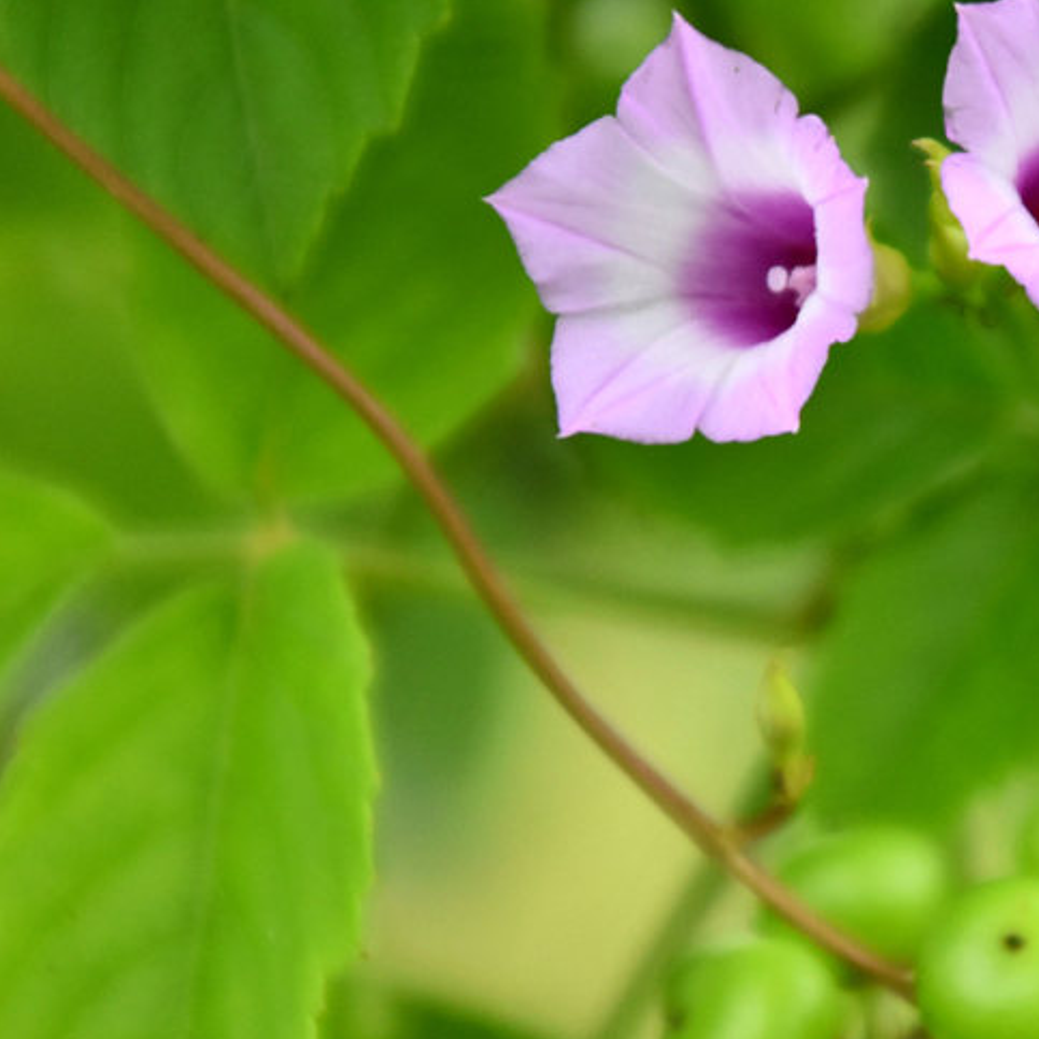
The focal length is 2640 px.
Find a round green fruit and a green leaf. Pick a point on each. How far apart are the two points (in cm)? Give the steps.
Round green fruit: pixel (870, 887), depth ≈ 12.8 cm
Green leaf: pixel (375, 276), depth ≈ 14.5 cm
Difference across the image ≈ 4.0 cm
Depth difference = 14.5 - 12.8 = 1.7 cm
Distance = √(difference across the image² + depth difference²) = √(4.0² + 1.7²) = 4.3 cm
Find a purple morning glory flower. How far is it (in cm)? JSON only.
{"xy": [693, 250], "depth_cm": 11.8}
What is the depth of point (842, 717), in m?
0.151
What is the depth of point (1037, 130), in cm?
11.5
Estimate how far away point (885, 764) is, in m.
0.148
